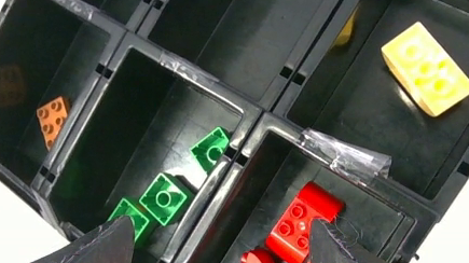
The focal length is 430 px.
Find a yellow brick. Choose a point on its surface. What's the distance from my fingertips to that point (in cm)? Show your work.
Where the fingertips would meet: pixel (218, 228), depth ≈ 14.9 cm
Yellow brick: pixel (423, 67), depth ≈ 29.9 cm
Ahead = object depth - fingertip depth = 29.9 - 14.9 = 15.0 cm
Right of the fingertips ≈ 14.0 cm
Down from the fingertips ≈ -9.6 cm
Straight-line distance = √(ahead² + right² + down²) = √(15.0² + 14.0² + (-9.6)²) = 22.7 cm
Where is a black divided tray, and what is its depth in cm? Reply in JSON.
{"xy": [229, 45], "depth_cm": 36.8}
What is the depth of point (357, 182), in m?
0.247
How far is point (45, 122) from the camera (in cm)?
40.3
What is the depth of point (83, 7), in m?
0.318
